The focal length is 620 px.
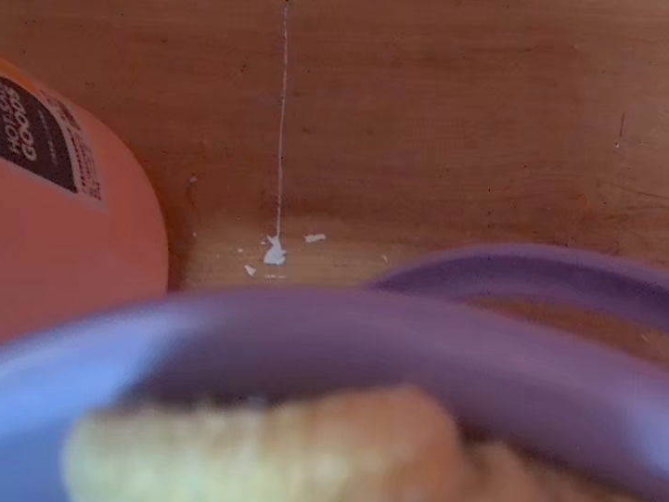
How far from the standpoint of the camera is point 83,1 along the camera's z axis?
389 millimetres

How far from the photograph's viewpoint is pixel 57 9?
15.49 inches

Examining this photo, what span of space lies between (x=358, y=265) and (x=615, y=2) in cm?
17.6

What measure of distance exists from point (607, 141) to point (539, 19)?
0.07 meters

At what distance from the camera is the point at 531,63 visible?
11.53 inches

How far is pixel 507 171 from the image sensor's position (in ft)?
0.95

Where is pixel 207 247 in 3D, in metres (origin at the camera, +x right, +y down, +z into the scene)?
(-0.057, -0.003, 0.337)

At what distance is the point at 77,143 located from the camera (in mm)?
283

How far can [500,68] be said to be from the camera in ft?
0.98

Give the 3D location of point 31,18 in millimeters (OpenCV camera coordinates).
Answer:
(-158, -121, 398)

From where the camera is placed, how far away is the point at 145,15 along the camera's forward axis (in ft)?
1.23

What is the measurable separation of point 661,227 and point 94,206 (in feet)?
0.79

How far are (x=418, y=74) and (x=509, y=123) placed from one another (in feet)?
0.17

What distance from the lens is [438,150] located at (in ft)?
0.99

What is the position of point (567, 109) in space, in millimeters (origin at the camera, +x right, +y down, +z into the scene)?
(112, -64, 283)

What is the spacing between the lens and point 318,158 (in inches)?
12.77
